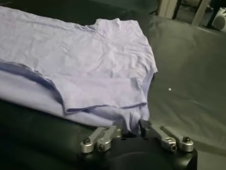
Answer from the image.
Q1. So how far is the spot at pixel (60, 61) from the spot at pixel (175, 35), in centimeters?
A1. 38.8cm.

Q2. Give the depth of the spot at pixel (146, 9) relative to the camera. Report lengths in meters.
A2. 2.742m.

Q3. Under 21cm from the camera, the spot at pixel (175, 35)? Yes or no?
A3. No.

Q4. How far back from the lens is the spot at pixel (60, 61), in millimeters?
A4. 376mm.

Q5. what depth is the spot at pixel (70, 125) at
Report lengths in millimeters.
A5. 275mm.

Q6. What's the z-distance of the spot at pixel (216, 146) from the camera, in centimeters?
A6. 25.6cm.

